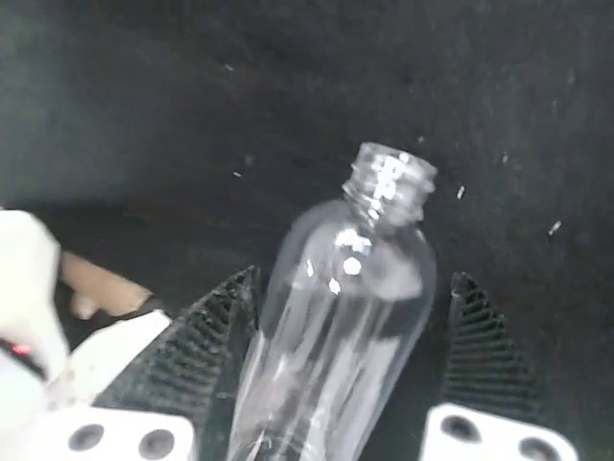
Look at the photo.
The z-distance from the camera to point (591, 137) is 12 cm.
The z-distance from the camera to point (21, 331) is 12 cm.
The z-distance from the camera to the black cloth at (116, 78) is 13 cm.
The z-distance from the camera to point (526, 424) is 8 cm.
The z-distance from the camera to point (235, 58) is 12 cm.
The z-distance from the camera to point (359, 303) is 11 cm.
